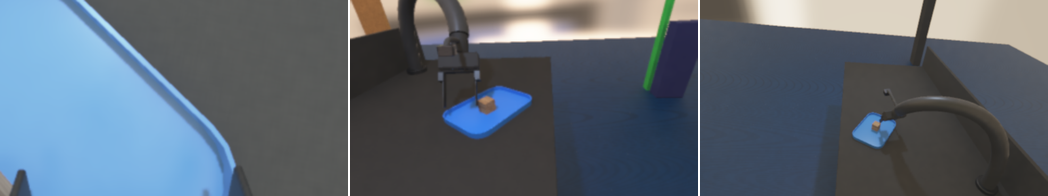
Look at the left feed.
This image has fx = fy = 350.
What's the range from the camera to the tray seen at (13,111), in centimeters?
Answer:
Close to 17.5 centimeters.
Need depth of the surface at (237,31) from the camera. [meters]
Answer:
0.202 meters.
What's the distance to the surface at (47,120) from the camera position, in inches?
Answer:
Estimated at 7.0 inches.
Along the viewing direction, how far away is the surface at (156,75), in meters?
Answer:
It's 0.176 meters away.
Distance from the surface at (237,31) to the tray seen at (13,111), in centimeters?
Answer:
Best guess: 13.0 centimeters.
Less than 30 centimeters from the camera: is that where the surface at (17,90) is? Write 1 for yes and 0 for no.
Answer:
1
